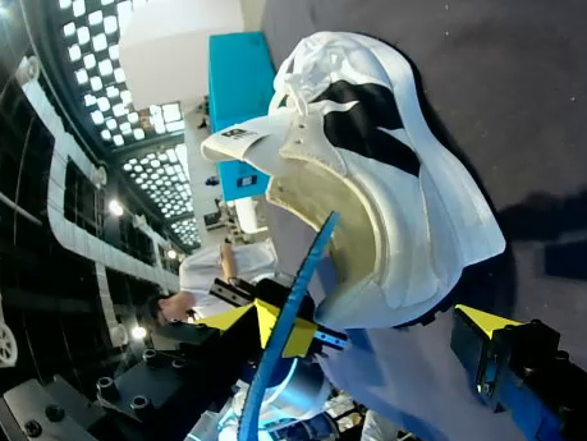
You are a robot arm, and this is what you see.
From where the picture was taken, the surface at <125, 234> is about 645.4 centimetres away.
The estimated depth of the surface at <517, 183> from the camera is 11.7 centimetres.
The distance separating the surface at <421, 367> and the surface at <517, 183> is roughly 25.2 centimetres.
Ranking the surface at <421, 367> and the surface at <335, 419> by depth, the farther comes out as the surface at <335, 419>.
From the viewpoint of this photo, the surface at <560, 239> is 9.4 centimetres away.
